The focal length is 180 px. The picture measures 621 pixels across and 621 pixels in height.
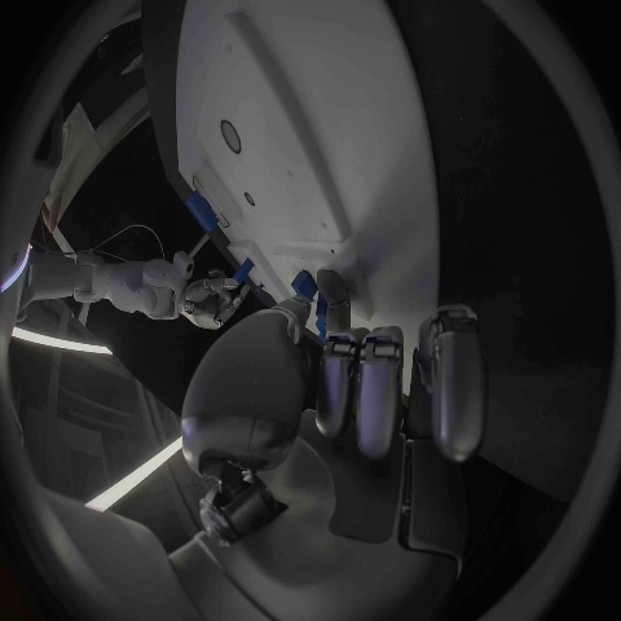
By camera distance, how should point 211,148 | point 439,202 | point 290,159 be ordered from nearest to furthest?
1. point 439,202
2. point 290,159
3. point 211,148

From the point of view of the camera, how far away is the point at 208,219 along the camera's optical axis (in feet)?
0.814

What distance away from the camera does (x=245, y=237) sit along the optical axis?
0.855 feet

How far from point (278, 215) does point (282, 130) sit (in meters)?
0.064

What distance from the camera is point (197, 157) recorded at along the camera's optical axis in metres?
0.163

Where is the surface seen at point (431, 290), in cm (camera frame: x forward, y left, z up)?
(8.8, -6.8, 1.0)

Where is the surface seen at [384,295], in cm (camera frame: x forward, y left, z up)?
(12.3, -5.2, 0.9)

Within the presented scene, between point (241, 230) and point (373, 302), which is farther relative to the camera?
point (241, 230)

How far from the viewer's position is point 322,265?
13.8 centimetres

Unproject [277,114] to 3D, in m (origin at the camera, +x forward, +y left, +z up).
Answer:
(0.062, 0.017, 0.073)

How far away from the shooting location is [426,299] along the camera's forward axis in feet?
0.313

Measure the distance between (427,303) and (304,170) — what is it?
94 mm

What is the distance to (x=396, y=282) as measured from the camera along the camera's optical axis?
0.346 feet

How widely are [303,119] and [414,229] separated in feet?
0.219

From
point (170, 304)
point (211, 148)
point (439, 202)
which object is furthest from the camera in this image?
point (170, 304)

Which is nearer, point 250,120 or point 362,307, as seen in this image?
point 250,120

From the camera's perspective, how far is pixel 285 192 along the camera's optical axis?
0.335ft

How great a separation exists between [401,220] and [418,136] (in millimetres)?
34

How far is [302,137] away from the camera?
67 mm

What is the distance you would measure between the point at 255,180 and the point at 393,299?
0.123m

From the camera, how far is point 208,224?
25.2cm

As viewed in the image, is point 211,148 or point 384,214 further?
point 211,148

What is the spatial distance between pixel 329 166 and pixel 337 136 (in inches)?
0.58
